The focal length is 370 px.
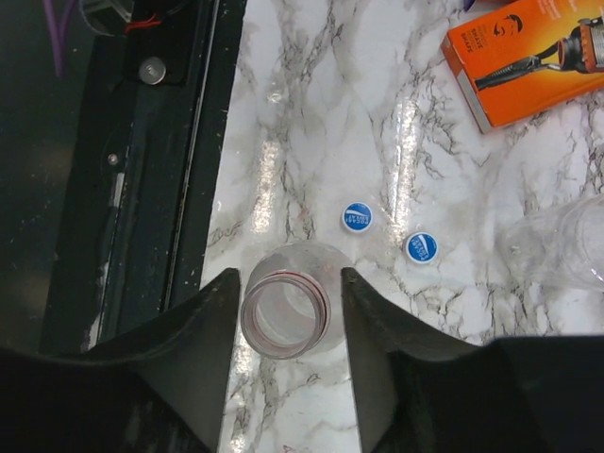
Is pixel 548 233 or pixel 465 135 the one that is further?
pixel 465 135

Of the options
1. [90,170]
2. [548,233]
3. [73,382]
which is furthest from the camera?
[90,170]

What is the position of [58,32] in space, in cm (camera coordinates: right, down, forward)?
(-27.5, -21.8, 40.8)

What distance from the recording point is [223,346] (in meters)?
0.12

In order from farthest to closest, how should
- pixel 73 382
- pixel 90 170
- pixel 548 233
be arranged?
pixel 90 170
pixel 548 233
pixel 73 382

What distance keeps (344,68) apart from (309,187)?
125mm

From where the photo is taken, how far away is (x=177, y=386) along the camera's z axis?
7.8cm

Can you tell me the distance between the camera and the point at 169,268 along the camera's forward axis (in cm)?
37.5

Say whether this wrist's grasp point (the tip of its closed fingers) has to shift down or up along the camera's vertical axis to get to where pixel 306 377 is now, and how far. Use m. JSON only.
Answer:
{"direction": "down", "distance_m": 0.120}

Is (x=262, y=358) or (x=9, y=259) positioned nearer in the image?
(x=262, y=358)

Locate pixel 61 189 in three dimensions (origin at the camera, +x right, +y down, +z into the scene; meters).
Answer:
(-0.259, -0.042, 0.391)

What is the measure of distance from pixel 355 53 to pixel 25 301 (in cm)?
42.7

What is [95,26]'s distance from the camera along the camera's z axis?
1.320 ft

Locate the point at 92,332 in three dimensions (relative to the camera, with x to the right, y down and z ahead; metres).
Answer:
(-0.216, 0.106, 0.372)

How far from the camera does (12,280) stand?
1.275ft

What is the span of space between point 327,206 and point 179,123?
178mm

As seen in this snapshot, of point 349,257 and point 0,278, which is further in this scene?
point 0,278

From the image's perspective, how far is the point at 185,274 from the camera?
373 mm

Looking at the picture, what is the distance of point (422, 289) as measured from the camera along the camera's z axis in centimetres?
34.0

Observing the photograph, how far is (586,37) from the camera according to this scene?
321 millimetres

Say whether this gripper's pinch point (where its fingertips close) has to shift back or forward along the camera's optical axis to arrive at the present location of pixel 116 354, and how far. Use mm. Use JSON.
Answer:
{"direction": "back", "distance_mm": 80}

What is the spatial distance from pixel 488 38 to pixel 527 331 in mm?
265

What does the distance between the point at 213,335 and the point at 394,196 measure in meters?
0.28

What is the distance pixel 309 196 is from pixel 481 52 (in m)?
0.20

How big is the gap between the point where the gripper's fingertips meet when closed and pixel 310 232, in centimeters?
20.9

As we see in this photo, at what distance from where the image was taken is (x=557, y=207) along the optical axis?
25.7cm

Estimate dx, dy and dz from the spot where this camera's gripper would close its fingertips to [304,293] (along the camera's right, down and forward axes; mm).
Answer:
(6, 11, 26)
